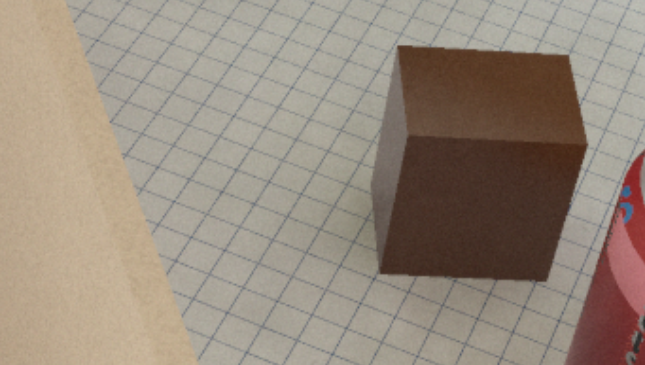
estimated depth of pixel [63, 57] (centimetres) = 29
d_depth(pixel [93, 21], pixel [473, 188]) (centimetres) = 8
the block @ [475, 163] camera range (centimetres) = 47
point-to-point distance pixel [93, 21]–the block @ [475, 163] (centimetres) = 15
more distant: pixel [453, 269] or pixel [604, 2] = pixel [604, 2]
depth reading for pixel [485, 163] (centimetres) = 47
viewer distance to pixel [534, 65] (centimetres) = 49
